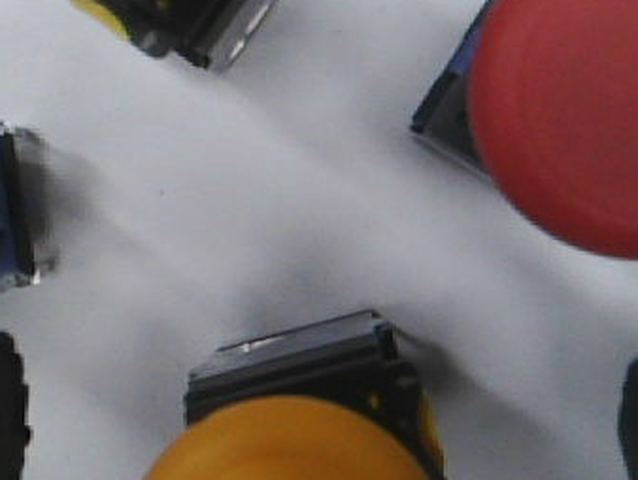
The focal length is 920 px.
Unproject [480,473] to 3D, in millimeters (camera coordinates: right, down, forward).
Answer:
(31, 45, 181)

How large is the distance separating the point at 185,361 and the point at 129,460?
0.022 metres

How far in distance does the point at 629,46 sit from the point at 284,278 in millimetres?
94

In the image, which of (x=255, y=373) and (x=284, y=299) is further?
(x=284, y=299)

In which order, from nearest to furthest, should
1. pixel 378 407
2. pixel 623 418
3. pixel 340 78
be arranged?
pixel 623 418
pixel 378 407
pixel 340 78

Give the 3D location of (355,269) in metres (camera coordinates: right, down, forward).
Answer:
(0.007, 0.006, 0.179)

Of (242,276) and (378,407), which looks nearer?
(378,407)

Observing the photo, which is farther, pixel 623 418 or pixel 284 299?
pixel 284 299

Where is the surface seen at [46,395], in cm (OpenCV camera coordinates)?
(-5.3, 3.0, 18.4)

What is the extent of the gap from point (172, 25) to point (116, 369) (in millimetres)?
74

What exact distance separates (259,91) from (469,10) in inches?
1.70

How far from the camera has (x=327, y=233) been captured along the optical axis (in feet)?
0.588

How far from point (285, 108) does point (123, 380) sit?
0.202 ft

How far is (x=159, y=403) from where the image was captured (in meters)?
0.183

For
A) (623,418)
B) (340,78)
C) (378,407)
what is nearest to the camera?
(623,418)

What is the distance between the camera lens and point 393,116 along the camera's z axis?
6.97 inches

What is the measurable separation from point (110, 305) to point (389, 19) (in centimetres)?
7.7

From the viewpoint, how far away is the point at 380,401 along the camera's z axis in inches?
5.51

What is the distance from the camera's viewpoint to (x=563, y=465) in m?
0.180

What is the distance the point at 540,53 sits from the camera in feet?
0.335

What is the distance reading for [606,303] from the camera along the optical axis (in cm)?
17.8

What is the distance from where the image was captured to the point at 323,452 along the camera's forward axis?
0.107 meters

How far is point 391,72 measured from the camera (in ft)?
0.579
